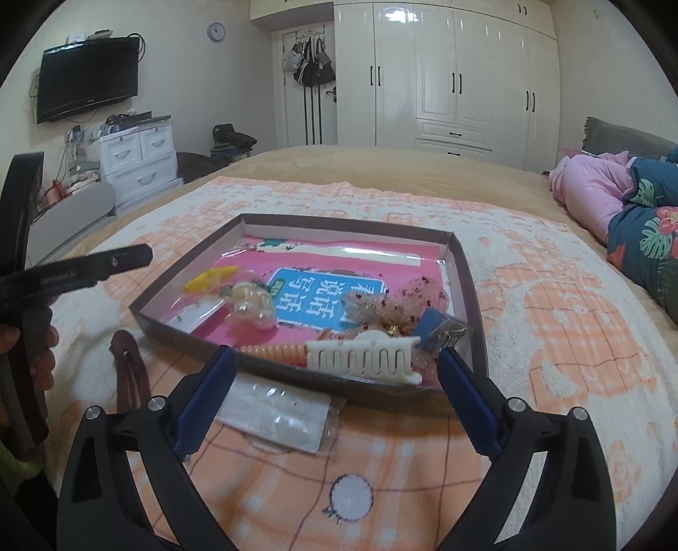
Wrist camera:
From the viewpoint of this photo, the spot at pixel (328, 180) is 657 millimetres away.
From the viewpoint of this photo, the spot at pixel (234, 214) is 466 millimetres away.
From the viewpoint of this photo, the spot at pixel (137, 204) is 1129 millimetres away.
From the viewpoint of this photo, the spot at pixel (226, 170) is 957 millimetres away.
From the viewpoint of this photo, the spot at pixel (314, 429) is 139 millimetres away.
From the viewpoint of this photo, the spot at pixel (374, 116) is 2193 millimetres away.
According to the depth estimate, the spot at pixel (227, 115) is 2075 millimetres from the camera.
